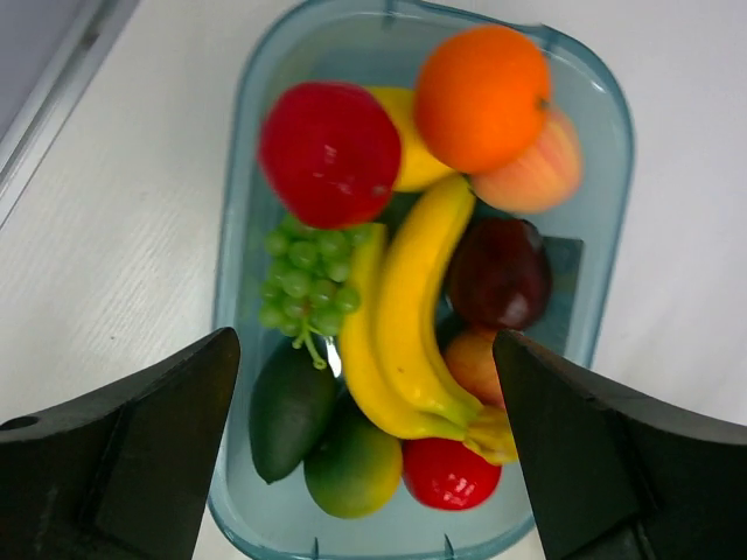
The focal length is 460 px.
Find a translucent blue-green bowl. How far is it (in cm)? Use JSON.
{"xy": [364, 41], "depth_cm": 27.6}
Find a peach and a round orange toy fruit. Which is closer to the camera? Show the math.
Peach: pixel (540, 180), depth: about 29.5 cm
Round orange toy fruit: pixel (483, 84), depth: about 22.3 cm
Comparison: 22.3 < 29.5
Closer to the camera: round orange toy fruit
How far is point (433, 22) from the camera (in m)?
0.254
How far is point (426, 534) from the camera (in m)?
0.336
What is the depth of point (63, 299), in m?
0.316
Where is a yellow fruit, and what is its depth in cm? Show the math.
Location: (421, 168)
Endpoints: (400, 88), (425, 187)
Apparent size = sqrt((425 - 400)^2 + (187 - 88)^2) = 102 px
True size: about 6.7 cm
Distance from the camera = focal length * true size / apparent size = 460 * 6.7 / 102 = 30.2 cm
